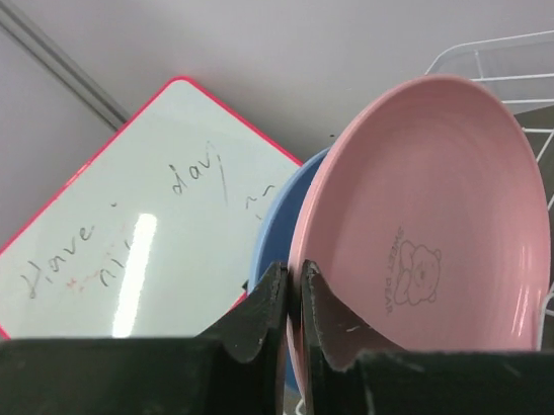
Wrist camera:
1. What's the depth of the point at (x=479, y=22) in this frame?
391 millimeters
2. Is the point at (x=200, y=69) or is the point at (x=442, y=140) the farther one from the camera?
the point at (x=200, y=69)
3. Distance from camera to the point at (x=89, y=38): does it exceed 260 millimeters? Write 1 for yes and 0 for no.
1
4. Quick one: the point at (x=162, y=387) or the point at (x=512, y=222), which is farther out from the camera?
the point at (x=512, y=222)
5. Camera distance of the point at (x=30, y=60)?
614 millimeters
